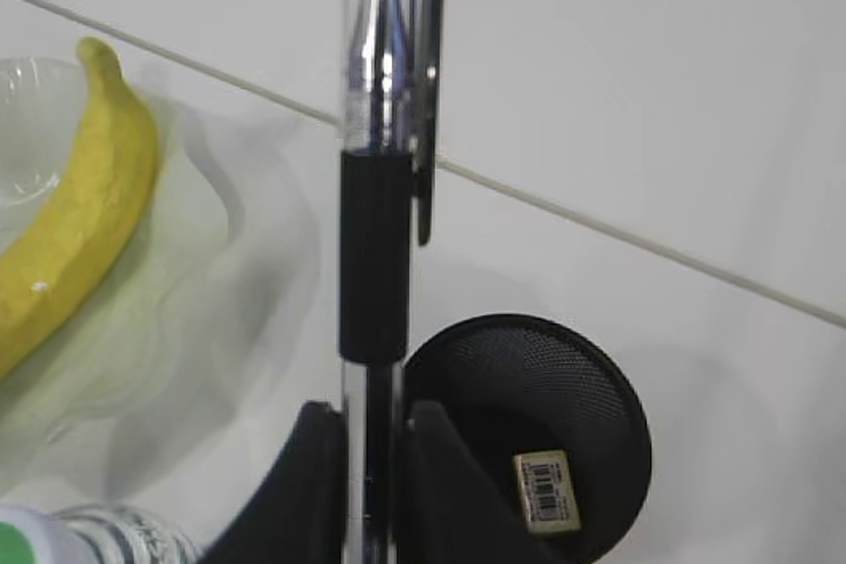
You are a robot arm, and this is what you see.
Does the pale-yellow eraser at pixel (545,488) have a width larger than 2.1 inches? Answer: No
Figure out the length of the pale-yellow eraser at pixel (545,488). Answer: 1.3 inches
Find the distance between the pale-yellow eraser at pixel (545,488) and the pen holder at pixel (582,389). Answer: 2.5 inches
